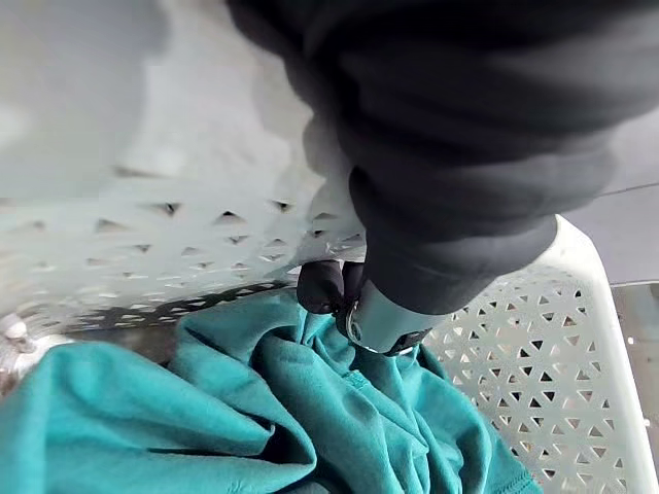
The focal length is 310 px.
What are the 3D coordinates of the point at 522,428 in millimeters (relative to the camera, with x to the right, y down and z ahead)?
(117, 109, 195)

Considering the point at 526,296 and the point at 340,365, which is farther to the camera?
the point at 526,296

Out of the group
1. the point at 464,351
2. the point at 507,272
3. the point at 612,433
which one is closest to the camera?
the point at 507,272

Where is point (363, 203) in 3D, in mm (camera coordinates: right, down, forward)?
(6, -11, 64)

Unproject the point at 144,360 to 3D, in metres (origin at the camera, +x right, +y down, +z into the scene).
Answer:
(-0.059, 0.032, 0.095)

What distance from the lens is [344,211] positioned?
81 mm

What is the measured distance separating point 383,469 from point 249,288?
0.254 ft

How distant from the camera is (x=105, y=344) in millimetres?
93

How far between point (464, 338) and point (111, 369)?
209mm

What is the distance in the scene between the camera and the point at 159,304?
0.112 m

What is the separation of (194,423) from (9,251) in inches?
2.56

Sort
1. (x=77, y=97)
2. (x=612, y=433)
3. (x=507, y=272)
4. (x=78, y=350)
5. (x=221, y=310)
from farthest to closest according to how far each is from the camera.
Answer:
(x=612, y=433), (x=221, y=310), (x=78, y=350), (x=507, y=272), (x=77, y=97)

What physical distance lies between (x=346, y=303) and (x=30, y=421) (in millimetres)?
87

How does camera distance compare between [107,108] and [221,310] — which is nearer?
[107,108]

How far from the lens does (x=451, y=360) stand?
22.8 cm

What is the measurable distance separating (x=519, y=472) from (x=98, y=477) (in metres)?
0.209

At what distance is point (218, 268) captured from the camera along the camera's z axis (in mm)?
94

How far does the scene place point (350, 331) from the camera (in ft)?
0.340

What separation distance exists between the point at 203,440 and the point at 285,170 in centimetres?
8.7

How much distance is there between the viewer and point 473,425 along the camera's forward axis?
0.560 feet

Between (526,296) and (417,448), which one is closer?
(417,448)

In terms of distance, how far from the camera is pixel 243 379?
4.18 inches

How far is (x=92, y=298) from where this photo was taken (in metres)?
0.094
